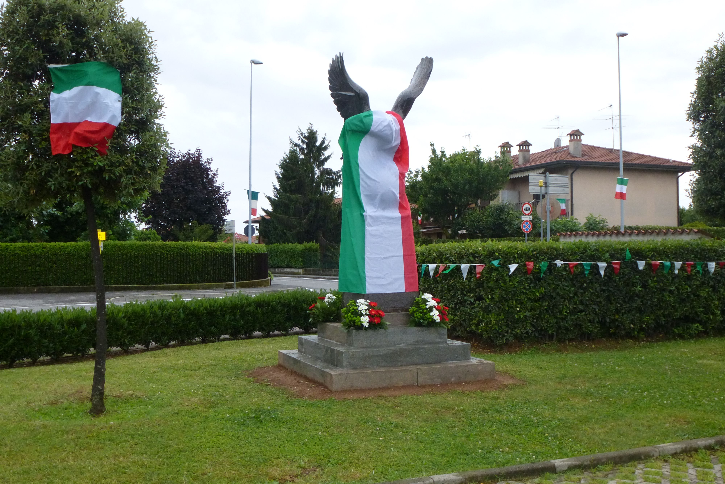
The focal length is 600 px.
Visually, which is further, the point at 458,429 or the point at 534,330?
the point at 534,330

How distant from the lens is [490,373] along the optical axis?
8.22 metres

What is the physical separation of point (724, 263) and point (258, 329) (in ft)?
33.6

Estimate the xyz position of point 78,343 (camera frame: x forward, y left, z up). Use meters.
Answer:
(10.08, 4.79, -1.71)

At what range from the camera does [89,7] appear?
244 inches

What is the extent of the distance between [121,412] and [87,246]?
20236 mm

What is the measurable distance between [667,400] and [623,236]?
533 inches

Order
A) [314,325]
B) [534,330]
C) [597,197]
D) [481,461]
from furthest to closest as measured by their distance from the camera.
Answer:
1. [597,197]
2. [314,325]
3. [534,330]
4. [481,461]

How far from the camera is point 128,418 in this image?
19.7 feet

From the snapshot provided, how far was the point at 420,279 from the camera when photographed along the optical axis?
1260 cm

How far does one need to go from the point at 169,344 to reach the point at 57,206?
21.6 meters

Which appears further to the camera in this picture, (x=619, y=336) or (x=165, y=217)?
(x=165, y=217)

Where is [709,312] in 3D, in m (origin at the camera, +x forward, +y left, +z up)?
(12.86, -7.46, -1.52)

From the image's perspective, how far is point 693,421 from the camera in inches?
241

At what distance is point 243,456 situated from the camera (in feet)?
16.4

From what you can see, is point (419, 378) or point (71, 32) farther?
point (419, 378)

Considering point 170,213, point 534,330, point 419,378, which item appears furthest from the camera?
point 170,213

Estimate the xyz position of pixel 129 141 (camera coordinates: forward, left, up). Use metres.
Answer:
(6.42, 2.51, 1.08)

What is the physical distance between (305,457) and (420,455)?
3.21 ft

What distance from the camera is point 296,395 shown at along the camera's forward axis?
7.31 meters

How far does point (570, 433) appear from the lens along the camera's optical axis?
18.9 feet

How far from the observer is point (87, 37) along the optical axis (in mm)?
6219

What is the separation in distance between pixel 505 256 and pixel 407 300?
127 inches
